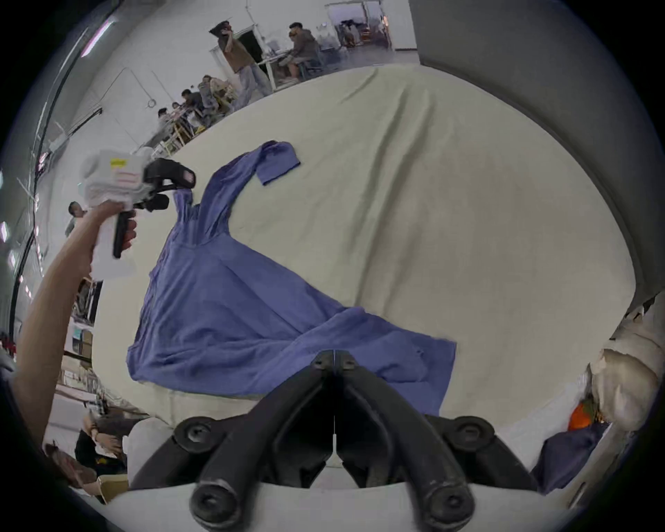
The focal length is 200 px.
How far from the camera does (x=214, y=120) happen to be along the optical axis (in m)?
3.105

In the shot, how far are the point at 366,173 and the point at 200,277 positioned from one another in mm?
329

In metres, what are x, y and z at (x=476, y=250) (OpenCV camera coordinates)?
(0.172, -0.018, 0.195)

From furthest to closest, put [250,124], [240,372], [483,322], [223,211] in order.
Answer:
[250,124]
[223,211]
[240,372]
[483,322]

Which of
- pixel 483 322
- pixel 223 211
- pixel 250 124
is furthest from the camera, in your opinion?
pixel 250 124

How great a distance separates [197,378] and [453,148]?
0.567 meters

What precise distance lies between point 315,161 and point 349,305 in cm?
27.5

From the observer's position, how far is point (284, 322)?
0.224 meters

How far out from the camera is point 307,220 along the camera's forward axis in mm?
278

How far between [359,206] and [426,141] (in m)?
0.207

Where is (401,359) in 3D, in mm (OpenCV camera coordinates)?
(68, 91, 173)

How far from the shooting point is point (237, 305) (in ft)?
0.815

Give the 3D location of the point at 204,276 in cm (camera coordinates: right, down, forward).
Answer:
(-21.7, 1.7, 29.0)

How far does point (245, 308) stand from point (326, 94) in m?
0.746

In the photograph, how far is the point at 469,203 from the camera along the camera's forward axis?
221mm

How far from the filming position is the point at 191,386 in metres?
0.212

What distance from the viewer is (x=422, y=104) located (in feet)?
1.191

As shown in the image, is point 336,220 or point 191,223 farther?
point 191,223

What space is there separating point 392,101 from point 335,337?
0.585m

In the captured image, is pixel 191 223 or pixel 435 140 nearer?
pixel 435 140

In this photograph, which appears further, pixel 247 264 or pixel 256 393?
pixel 247 264

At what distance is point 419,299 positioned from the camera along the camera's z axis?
194mm

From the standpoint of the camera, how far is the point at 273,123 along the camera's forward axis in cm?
51.6
